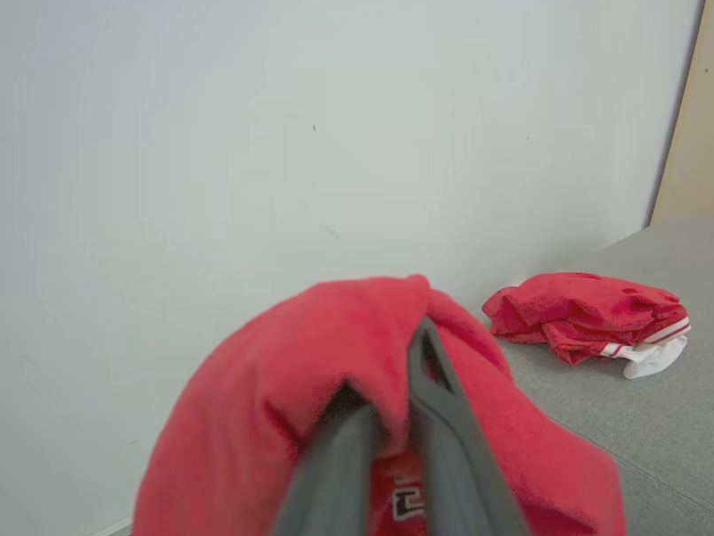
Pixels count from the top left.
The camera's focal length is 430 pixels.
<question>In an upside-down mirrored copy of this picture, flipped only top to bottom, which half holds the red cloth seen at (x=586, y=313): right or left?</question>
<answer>Right</answer>
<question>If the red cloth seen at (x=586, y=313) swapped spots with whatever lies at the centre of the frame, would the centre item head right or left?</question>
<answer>Right</answer>
